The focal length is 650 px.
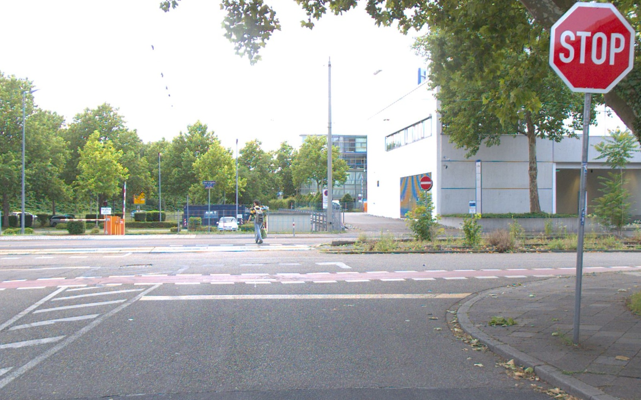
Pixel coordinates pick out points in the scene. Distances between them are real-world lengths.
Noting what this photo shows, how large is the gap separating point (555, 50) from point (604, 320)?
3.42 m

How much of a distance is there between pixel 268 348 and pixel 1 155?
77.9m

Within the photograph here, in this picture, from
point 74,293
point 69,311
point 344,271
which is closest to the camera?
point 69,311

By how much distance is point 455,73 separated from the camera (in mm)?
11516

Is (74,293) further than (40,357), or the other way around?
(74,293)

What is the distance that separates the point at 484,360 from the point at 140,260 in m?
13.8

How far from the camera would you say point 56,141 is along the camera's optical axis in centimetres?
7820

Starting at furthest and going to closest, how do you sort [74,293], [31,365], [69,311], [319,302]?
1. [74,293]
2. [319,302]
3. [69,311]
4. [31,365]

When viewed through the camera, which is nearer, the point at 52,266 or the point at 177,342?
the point at 177,342

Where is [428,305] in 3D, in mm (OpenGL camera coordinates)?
(1755, -1623, -10481)

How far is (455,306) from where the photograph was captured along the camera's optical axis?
34.2 feet

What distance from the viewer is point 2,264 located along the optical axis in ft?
59.7

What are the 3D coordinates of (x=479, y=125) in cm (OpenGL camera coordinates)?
(916, 410, -3750)

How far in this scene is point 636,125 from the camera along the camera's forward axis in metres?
9.71

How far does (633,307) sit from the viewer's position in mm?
8902

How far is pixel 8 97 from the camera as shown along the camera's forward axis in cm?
7447

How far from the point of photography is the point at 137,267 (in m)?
16.6

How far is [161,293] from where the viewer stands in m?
11.4

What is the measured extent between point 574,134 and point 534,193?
5539 mm

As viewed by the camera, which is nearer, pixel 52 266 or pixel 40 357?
pixel 40 357

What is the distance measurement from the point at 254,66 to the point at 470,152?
26.8m

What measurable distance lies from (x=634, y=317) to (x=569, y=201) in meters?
55.6

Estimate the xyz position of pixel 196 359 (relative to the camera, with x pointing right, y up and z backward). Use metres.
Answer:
(-1.28, -1.57, -6.69)
